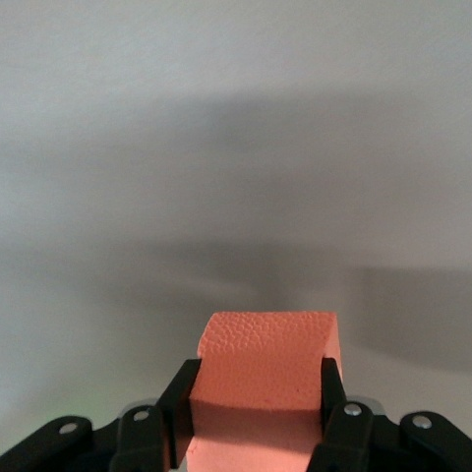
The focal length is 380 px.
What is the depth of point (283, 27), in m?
0.224
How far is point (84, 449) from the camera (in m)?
0.103
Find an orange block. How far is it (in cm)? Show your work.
Location: (257, 390)
Edges: (192, 391), (320, 391)
Size in the image = 320 − 192 = 128 px
Actual size ≈ 4.7 cm
Depth = focal length × actual size / size in the image = 380 × 4.7 / 128 = 14.0 cm
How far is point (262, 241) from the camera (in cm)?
28.2
